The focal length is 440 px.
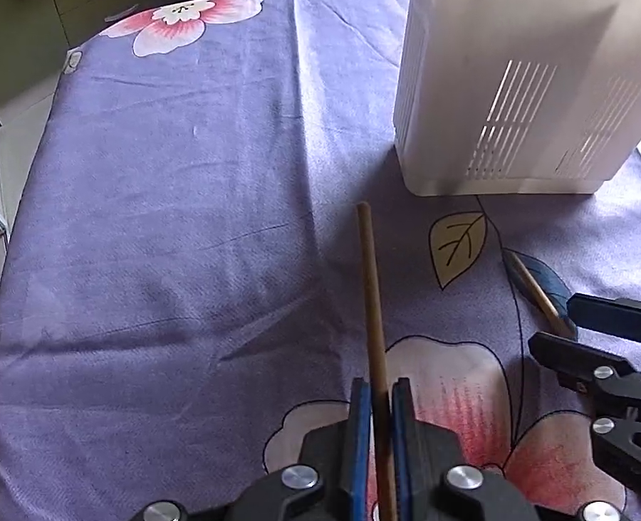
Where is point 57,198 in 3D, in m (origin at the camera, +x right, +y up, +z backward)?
(-0.172, 0.042, -0.246)

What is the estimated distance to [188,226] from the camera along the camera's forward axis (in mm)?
231

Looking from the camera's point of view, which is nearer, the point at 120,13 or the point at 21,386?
the point at 21,386

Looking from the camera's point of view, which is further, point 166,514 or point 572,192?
point 572,192

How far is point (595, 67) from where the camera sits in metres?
0.150

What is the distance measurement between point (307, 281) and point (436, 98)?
4.09 inches

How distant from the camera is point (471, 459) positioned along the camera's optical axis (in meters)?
0.166

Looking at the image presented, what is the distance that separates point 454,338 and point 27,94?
192.3cm

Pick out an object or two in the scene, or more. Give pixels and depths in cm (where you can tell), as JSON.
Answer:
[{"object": "purple floral tablecloth", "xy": [168, 245], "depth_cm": 22.4}, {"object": "white slotted utensil holder", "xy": [533, 54], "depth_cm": 14.9}, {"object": "wooden chopstick", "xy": [372, 303]}]

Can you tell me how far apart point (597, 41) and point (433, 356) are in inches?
6.27

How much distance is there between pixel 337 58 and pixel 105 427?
0.285 meters

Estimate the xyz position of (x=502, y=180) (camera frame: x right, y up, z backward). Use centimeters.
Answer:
(9.9, 4.6, -22.5)

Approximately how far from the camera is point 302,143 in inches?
10.16

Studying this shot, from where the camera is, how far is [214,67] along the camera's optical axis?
12.06 inches

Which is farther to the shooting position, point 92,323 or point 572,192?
point 572,192

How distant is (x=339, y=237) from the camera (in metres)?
0.224

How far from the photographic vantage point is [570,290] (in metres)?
0.206

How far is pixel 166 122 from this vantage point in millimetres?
276
